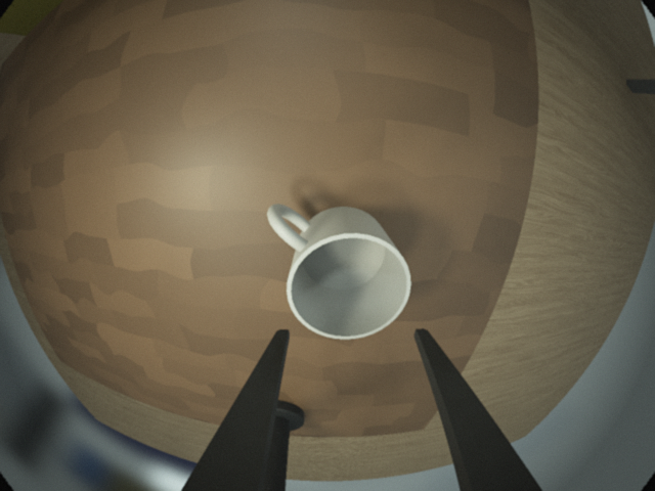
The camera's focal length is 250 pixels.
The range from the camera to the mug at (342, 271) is 253 mm.
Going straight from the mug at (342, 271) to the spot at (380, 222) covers 63 mm.
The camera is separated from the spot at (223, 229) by 238 mm.
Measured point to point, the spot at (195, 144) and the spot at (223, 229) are 91 mm apart.
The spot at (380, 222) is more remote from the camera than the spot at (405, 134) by 32 mm.
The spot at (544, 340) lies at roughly 1591 mm from the camera.
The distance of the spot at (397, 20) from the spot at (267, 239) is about 258 mm.
